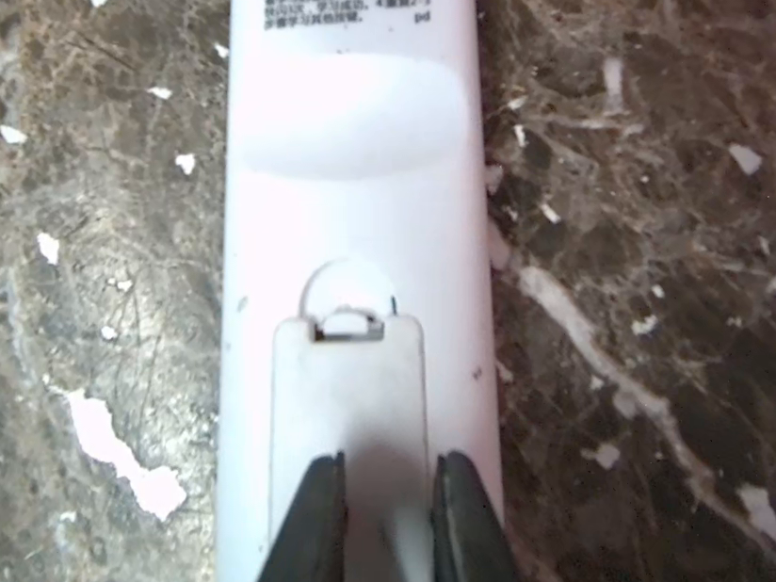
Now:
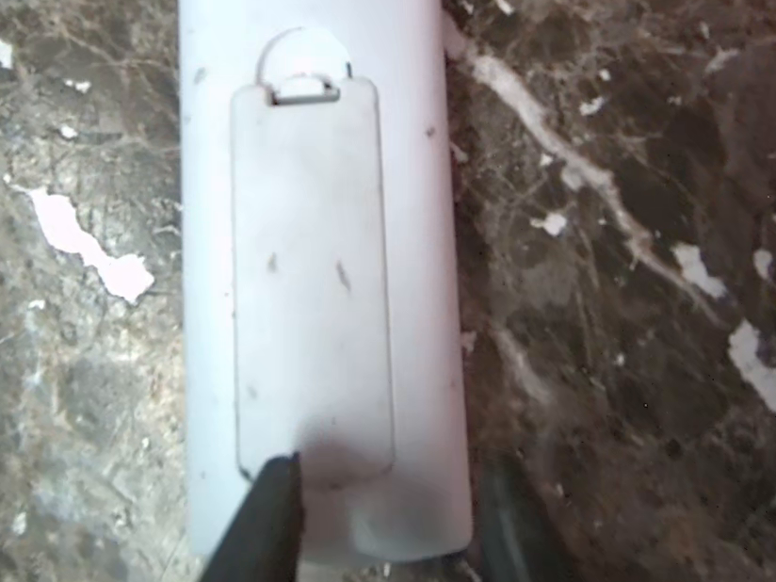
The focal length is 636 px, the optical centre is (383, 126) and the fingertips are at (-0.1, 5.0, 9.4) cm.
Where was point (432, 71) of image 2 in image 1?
[479, 306]
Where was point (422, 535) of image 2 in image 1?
out of view
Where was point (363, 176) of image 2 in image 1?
[407, 425]
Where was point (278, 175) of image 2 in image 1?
[319, 418]
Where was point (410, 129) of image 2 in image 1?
[456, 371]
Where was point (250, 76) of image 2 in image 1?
[294, 308]
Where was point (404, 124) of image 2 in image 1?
[450, 366]
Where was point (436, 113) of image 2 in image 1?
[482, 351]
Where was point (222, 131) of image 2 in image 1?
[263, 365]
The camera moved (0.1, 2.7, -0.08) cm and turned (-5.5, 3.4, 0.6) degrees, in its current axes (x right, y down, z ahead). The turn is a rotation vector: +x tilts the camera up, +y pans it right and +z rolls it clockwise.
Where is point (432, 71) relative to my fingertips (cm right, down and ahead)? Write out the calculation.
Match in image 1: (479, 306)
Lens distortion: small, but non-square pixels can throw off triangulation
Estimated depth ~ 11.1 cm
Right of the camera = (x - centre x) * depth / focal length = (432 - 383) * 11.1 / 636 = 0.9 cm
Down from the camera = (y - centre y) * depth / focal length = (71 - 126) * 11.1 / 636 = -1.0 cm
Offset = (right, down, depth) - fingertips = (0.9, -1.0, 11.1) - (-0.1, 5.0, 9.4) = (1.0, -6.0, 1.7) cm
Would the fingertips close on that exact spot? no
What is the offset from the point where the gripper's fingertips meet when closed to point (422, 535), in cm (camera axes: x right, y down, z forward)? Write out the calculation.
Match in image 1: out of view, so can't triangulate
Estimated depth ~ 10.1 cm
Right of the camera ~ 0.6 cm
Down from the camera ~ 6.1 cm
Offset = (right, down, depth) - fingertips = (0.6, 6.1, 10.1) - (-0.1, 5.0, 9.4) = (0.7, 1.1, 0.7) cm
Would the fingertips close on that exact spot? maybe
